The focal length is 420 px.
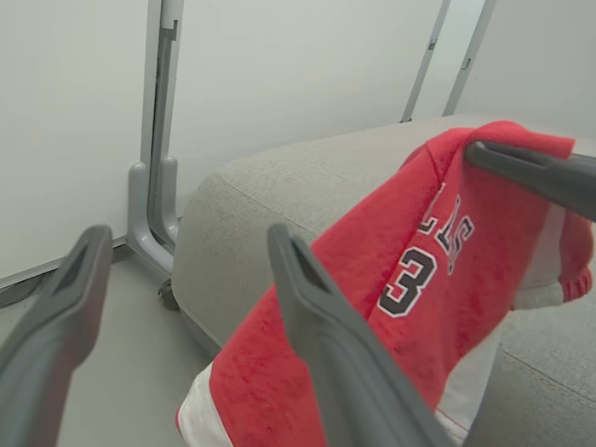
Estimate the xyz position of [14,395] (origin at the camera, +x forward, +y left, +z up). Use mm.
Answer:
(57, 43, -27)

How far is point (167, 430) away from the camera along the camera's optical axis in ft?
1.900

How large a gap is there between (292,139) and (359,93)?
286 millimetres

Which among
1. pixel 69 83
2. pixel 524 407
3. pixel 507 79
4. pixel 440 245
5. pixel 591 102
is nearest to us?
pixel 440 245

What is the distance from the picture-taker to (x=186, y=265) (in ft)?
1.981

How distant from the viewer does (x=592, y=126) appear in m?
1.269

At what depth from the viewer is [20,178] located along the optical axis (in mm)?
578

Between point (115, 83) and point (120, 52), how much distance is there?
52mm

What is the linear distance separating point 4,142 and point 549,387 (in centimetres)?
68.6

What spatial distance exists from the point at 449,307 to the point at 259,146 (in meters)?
0.882

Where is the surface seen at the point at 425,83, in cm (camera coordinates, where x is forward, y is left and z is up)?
(155.5, -43.5, 49.0)

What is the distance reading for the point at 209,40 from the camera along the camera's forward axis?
30.04 inches

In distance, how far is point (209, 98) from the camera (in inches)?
32.83

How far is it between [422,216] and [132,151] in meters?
0.662

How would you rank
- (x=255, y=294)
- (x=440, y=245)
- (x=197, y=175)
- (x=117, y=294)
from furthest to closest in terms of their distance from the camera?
(x=197, y=175) > (x=117, y=294) > (x=255, y=294) > (x=440, y=245)

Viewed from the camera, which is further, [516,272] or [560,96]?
[560,96]

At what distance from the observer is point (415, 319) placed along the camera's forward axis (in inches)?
7.42

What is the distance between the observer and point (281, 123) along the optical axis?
41.95 inches

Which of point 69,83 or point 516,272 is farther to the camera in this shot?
point 69,83

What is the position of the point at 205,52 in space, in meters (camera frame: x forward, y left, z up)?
(0.768, 0.173, 0.330)

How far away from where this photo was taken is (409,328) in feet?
0.613

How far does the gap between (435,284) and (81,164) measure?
2.115 ft
